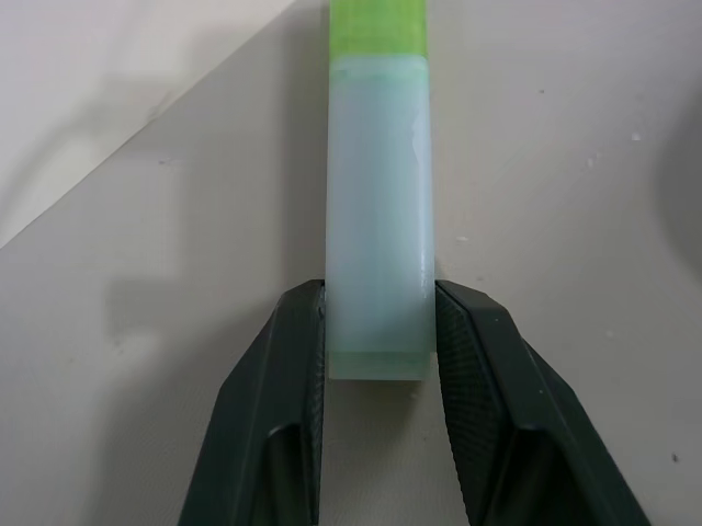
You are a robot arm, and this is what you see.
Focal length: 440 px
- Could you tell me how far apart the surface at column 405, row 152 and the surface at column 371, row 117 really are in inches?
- 0.4 inches
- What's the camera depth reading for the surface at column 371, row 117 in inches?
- 3.8 inches
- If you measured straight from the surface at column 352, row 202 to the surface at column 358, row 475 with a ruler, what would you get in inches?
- 2.3 inches
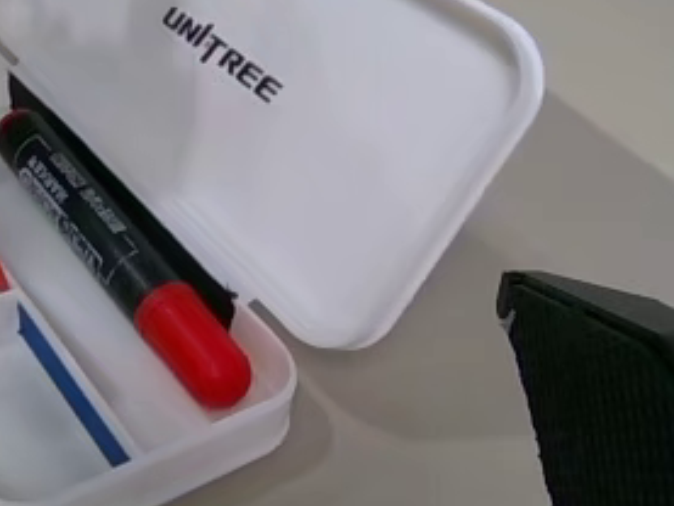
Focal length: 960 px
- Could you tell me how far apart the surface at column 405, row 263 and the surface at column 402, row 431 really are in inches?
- 1.5 inches
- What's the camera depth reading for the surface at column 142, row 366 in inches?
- 8.3 inches
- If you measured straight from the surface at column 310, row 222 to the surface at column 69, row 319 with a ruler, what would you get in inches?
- 2.4 inches
